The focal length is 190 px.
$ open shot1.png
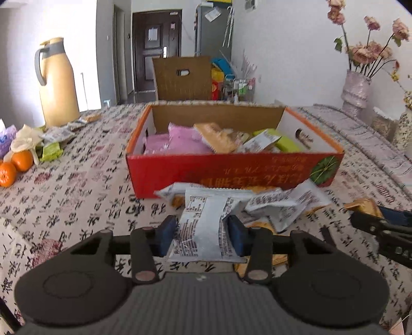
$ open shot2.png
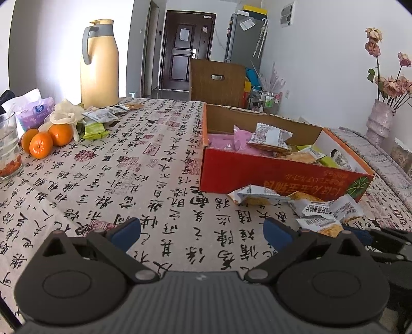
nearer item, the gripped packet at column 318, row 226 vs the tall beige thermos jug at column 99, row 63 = gripped packet
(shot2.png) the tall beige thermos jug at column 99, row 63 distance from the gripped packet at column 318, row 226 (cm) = 66
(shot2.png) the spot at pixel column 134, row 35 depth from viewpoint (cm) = 218
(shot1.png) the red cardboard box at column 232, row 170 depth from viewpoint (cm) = 24
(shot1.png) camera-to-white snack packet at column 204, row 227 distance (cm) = 13
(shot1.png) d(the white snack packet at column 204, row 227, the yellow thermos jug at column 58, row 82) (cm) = 63
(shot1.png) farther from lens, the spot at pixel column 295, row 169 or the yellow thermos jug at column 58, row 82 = yellow thermos jug at column 58, row 82
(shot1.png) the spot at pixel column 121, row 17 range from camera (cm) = 267
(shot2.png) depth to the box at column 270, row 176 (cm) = 25
